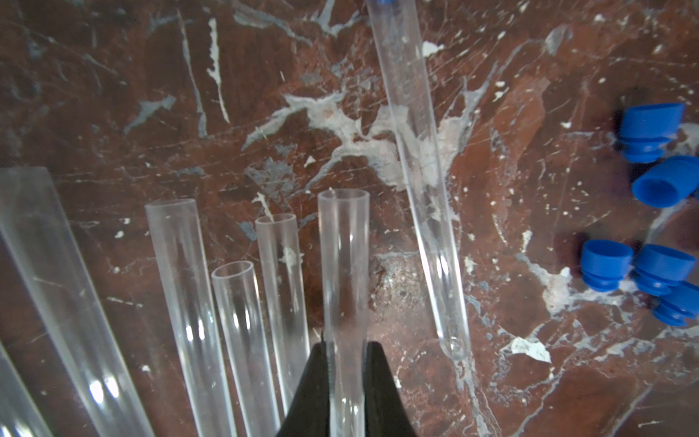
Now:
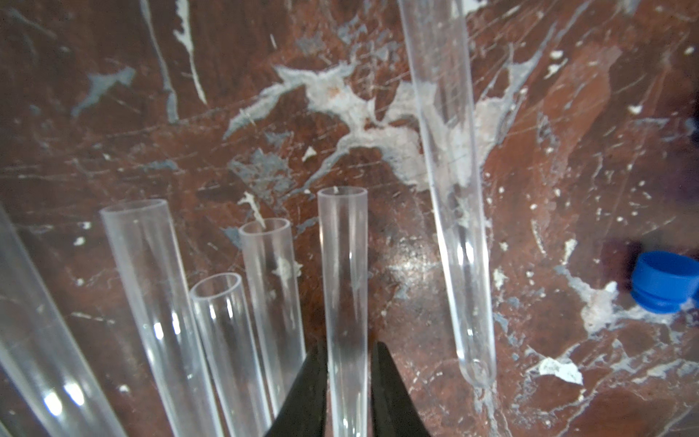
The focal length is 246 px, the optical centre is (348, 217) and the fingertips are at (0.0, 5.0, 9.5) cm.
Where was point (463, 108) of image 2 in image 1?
[428, 125]
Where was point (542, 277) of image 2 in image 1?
[506, 263]
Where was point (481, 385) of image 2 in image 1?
[461, 364]
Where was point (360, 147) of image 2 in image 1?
[350, 156]
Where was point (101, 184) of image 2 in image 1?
[141, 186]
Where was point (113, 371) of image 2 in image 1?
[137, 352]
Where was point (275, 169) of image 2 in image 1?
[282, 174]
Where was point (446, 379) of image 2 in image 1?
[430, 358]
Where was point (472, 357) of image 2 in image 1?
[450, 337]
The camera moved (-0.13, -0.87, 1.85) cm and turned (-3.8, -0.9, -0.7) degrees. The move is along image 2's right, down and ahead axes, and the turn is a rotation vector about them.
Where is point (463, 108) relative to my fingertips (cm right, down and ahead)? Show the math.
Match in image 1: (428, 125)
Lens distortion: small
Corrected for the turn = (428, 125) rotated by (3.8, 0.9, 0.7) degrees = (436, 106)
Shift in x = 436 - 463 = -27 px
Pixels from centre = 436 - 348 = 88 px
Depth = (focal length × move right - pixels from centre × move ahead) / shift = (246 × (-0.13) - 88 × 1.85) / (-27) = (-31.98 - 162.8) / (-27) = -194.78 / (-27) = 7.2 cm
Right of the camera ≈ 3.4 cm
Down from the camera ≈ -3.0 cm
From the fingertips = (right, down, depth) - fingertips = (3.4, -3.0, 7.2) - (0.0, 5.0, 9.5) = (3.4, -8.0, -2.3) cm
Would closing now pinch that exact spot? no
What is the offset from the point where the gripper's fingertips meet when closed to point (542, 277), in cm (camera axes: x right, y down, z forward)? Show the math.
Match in image 1: (506, 263)
Lens distortion: small
Corrected for the turn = (506, 263) rotated by (3.8, 0.9, 0.7) degrees = (509, 249)
Shift in x = 509 - 542 = -33 px
Pixels from centre = 509 - 348 = 161 px
Depth = (focal length × move right - pixels from centre × move ahead) / shift = (246 × (-0.13) - 161 × 1.85) / (-33) = (-31.98 - 297.85) / (-33) = -329.83 / (-33) = 10.0 cm
Right of the camera = (x - centre x) × depth / focal length = (542 - 348) × 10.0 / 246 = 7.9 cm
Down from the camera = (y - centre y) × depth / focal length = (277 - 217) × 10.0 / 246 = 2.4 cm
From the fingertips = (right, down, depth) - fingertips = (7.9, 2.4, 10.0) - (0.0, 5.0, 9.5) = (7.9, -2.6, 0.5) cm
Would closing now pinch that exact spot? no
